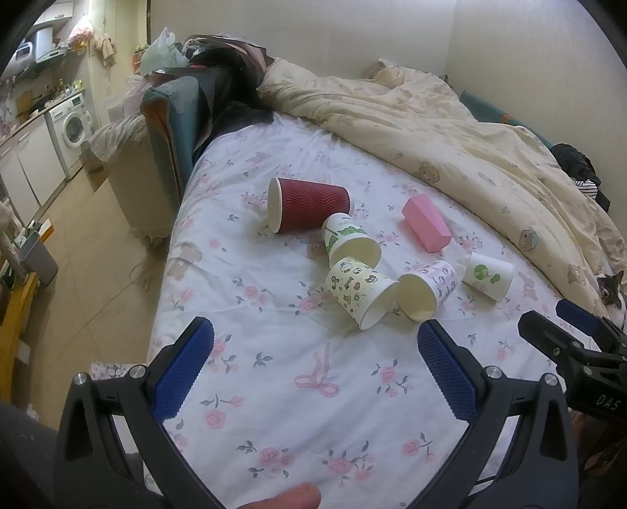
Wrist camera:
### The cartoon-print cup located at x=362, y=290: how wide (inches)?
about 2.2 inches

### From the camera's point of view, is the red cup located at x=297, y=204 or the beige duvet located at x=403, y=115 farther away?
the beige duvet

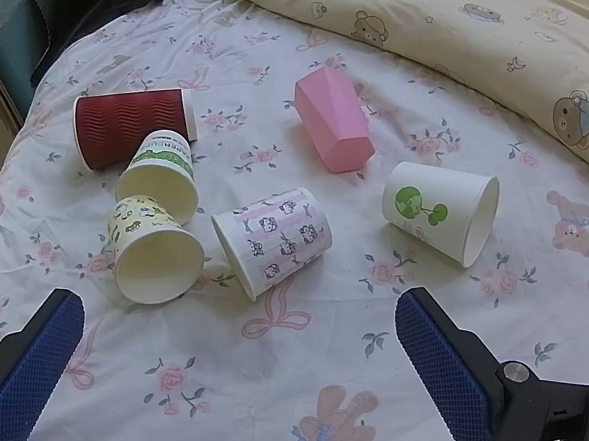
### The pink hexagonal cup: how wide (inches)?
about 2.3 inches

